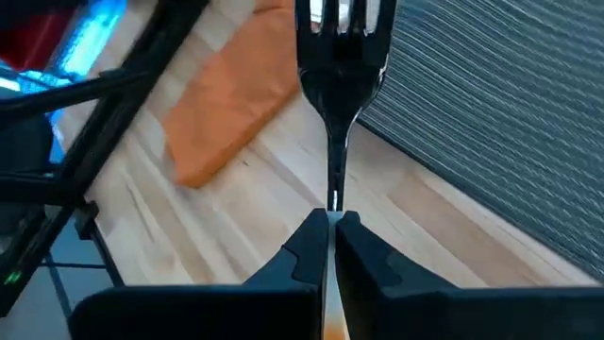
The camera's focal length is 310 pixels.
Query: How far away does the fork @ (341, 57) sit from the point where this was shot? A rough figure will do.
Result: 10 centimetres.
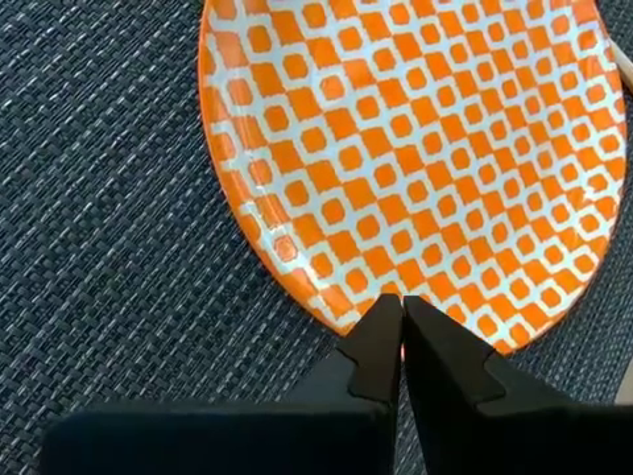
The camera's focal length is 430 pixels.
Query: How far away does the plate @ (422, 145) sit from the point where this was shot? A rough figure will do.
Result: 18 centimetres.
